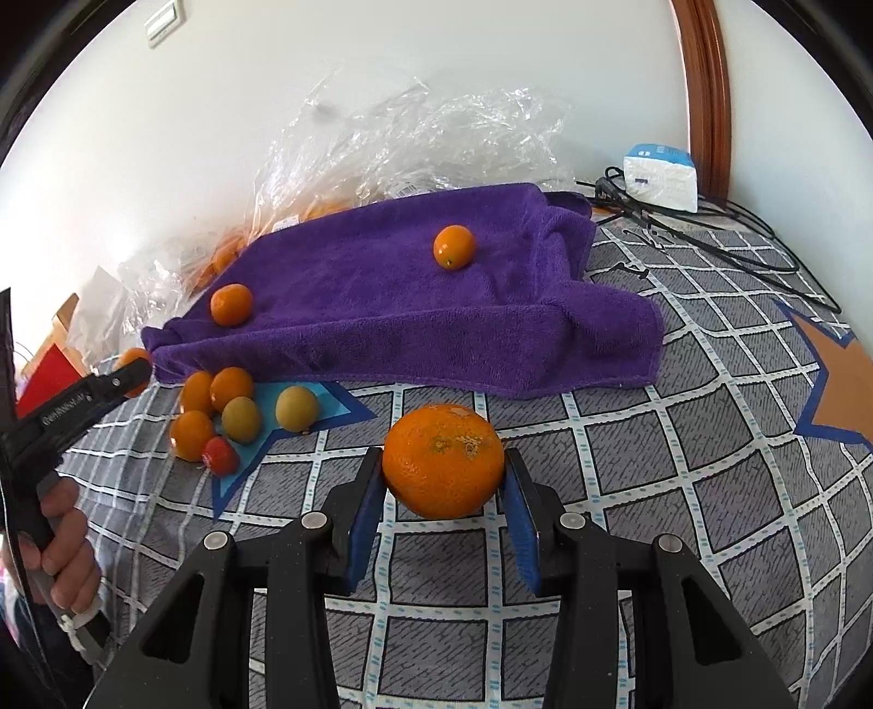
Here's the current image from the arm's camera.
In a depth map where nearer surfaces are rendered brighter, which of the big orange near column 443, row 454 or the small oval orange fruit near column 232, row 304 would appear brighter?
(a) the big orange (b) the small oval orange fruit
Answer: a
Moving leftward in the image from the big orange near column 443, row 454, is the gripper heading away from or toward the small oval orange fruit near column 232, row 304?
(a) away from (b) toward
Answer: b
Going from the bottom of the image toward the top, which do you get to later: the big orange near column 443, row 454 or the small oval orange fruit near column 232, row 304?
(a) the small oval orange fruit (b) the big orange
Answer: a
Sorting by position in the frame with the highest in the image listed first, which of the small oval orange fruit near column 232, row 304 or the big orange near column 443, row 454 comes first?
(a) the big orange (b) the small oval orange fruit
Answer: b
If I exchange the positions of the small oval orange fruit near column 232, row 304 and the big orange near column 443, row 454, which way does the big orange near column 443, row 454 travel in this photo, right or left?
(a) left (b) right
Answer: a
